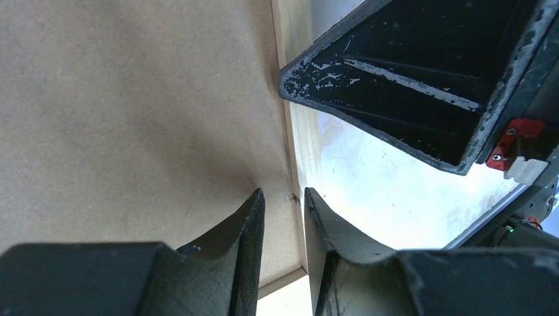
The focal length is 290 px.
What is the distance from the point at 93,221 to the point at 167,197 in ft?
0.105

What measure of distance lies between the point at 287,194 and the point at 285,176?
0.012m

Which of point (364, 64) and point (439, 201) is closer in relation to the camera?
point (364, 64)

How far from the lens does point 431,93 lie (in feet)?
0.290

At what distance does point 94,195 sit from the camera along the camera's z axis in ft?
0.400

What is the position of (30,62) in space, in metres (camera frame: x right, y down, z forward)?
(-0.086, -0.033, 0.096)

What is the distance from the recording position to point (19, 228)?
11.3 centimetres

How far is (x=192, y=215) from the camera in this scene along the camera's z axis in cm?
14.7

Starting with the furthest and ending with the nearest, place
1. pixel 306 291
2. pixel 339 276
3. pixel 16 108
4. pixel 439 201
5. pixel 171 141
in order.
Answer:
pixel 439 201, pixel 306 291, pixel 171 141, pixel 16 108, pixel 339 276

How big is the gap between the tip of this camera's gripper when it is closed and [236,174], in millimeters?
27

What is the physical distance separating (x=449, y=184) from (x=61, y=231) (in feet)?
0.906

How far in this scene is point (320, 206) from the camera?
113 millimetres

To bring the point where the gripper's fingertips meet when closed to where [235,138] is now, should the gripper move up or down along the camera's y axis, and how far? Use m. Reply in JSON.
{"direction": "up", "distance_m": 0.029}

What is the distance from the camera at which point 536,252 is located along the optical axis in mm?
34

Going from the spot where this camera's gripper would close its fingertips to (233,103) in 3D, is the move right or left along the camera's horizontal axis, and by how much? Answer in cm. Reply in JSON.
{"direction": "left", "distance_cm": 2.4}

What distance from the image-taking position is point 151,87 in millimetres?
116

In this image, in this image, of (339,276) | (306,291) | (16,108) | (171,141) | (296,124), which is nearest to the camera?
(339,276)

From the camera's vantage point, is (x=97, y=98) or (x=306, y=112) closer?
(x=97, y=98)

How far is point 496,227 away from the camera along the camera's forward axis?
12.23 inches

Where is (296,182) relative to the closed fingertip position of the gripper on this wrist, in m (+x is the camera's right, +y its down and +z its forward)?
(0.007, -0.005, 0.018)

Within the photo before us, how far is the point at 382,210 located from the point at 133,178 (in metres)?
0.175

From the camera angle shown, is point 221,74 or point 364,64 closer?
point 364,64

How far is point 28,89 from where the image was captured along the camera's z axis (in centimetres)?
9.8

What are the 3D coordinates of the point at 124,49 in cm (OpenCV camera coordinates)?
(-6.0, -4.1, 10.6)

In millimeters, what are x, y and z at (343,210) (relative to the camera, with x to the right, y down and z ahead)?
(42, 37, 201)

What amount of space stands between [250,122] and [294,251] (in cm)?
9.6
